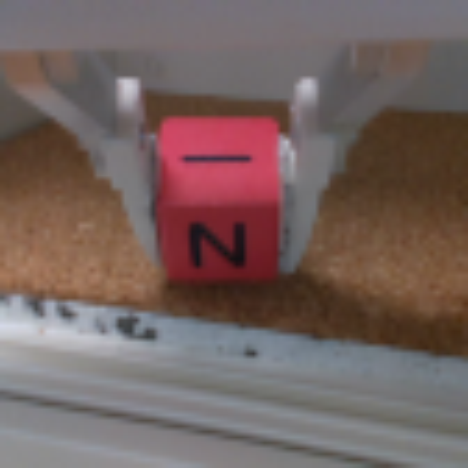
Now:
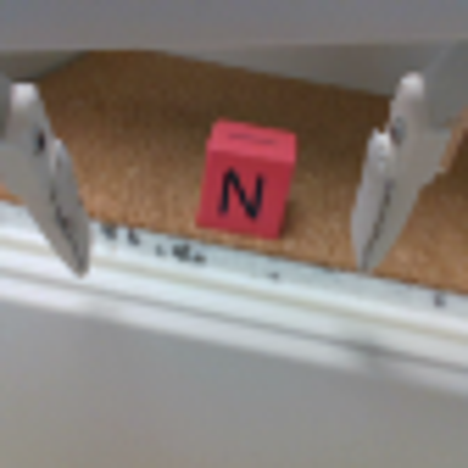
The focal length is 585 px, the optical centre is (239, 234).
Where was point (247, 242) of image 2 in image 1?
[211, 307]
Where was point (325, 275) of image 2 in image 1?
[315, 346]
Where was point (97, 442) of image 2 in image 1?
out of view
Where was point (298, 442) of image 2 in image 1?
out of view
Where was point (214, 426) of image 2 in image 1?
out of view
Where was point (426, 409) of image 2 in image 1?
out of view
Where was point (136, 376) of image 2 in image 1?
out of view
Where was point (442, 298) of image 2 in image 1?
out of view
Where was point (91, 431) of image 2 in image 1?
out of view
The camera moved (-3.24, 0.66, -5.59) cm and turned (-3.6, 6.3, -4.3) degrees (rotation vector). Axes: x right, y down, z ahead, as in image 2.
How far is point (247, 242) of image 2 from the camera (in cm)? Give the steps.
Same point in image 1: (211, 307)
Lens distortion: small
With the camera's turn undone = (211, 307) rotated by (3.6, -6.3, 4.3) degrees = (142, 266)
Parallax in x = 142 - 247 = -105 px
Pixels from centre = 142 - 239 = -97 px
Depth = (focal length * move right - pixels from centre * move ahead) / parallax = (585 * (-3.24) - (-97) * (-5.59)) / (-105) = (-1895.4 - 542.23) / (-105) = -2437.63 / (-105) = 23.2 cm
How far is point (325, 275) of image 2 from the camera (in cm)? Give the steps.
Same point in image 1: (315, 346)
Lens distortion: small
With the camera's turn undone = (315, 346) rotated by (3.6, -6.3, 4.3) degrees = (243, 310)
Parallax in x = 243 - 325 = -82 px
Pixels from centre = 243 - 239 = 4 px
Depth = (focal length * move right - pixels from centre * move ahead) / parallax = (585 * (-3.24) - 4 * (-5.59)) / (-82) = (-1895.4 - (-22.36)) / (-82) = -1873.04 / (-82) = 22.8 cm
